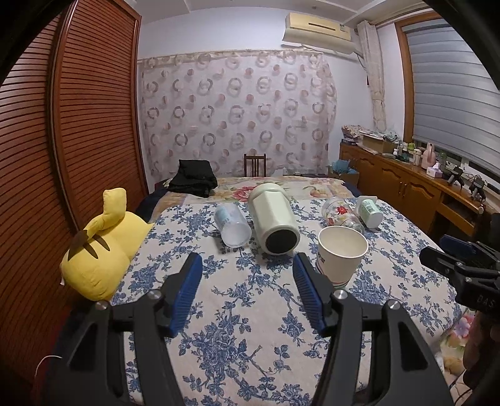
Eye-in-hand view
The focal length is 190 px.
Check whether the width of the frosted plastic cup at (x=230, y=220) is under 4 cm. Reply YES or NO.
NO.
Camera-to-frosted plastic cup at (x=230, y=220) range? Reply in plain English.
33.8 cm, roughly.
Give the 3D distance separating the frosted plastic cup at (x=230, y=220) and the cluttered wooden dresser at (x=394, y=178). Reply in plain English.
Just about 161.4 cm.
